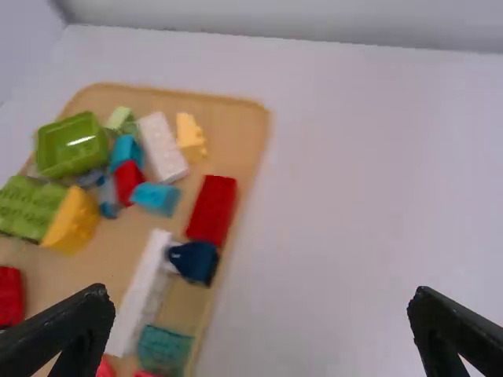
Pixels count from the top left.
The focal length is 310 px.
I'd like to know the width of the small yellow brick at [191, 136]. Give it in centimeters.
about 2.8 centimeters
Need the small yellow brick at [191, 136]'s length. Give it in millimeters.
about 49 millimeters
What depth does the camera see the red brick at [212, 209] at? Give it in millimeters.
about 278 millimeters
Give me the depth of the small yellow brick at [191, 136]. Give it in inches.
about 12.3 inches
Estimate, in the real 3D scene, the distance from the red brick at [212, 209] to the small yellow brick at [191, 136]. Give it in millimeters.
about 85 millimeters
